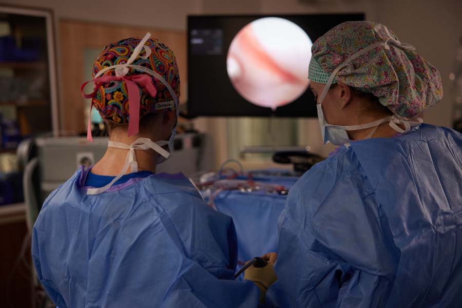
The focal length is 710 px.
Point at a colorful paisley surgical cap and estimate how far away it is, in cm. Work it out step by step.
Position in the image: (376, 66)
Endpoints: (316, 41), (442, 94)
Apparent size = sqrt((442 - 316)**2 + (94 - 41)**2) = 137 px
True size ~ 30.2 cm
Depth = focal length * true size / apparent size = 710 * 30.2 / 137 = 156.5 cm
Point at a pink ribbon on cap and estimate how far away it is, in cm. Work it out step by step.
Position in the image: (131, 97)
Endpoints: (88, 116), (154, 85)
Apparent size = sqrt((154 - 88)**2 + (116 - 85)**2) = 73 px
True size ~ 14.9 cm
Depth = focal length * true size / apparent size = 710 * 14.9 / 73 = 144.9 cm
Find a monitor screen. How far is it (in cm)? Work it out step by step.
Position in the image: (253, 64)
Endpoints: (189, 79), (363, 19)
Apparent size = sqrt((363 - 189)**2 + (79 - 19)**2) = 184 px
True size ~ 66.3 cm
Depth = focal length * true size / apparent size = 710 * 66.3 / 184 = 255.8 cm
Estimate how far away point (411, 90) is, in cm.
154.3
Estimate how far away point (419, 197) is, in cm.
147.9
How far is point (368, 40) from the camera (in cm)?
157.0
